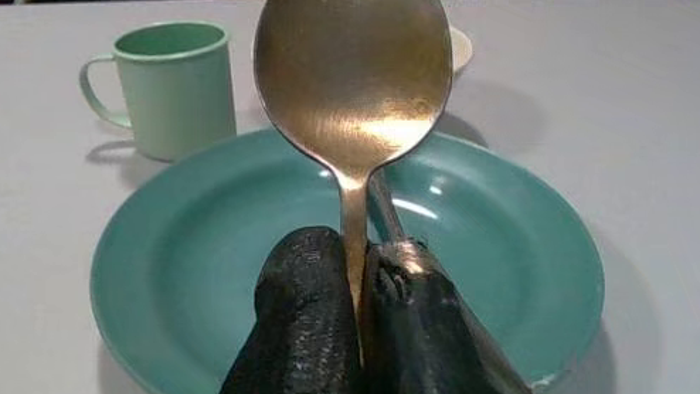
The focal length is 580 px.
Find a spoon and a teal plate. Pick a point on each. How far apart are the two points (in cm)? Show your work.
Spoon: at (353, 61), depth: about 12.4 cm
Teal plate: at (183, 250), depth: about 29.4 cm
Gap across the image: about 8.9 cm
Depth gap = 29.4 - 12.4 = 17.0 cm
Total distance = sqrt(gap across the image^2 + depth gap^2) = sqrt(8.9^2 + 17.0^2) = 19.2 cm
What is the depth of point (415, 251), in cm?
9.1
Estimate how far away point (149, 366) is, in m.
0.228
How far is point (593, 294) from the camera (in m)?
0.239
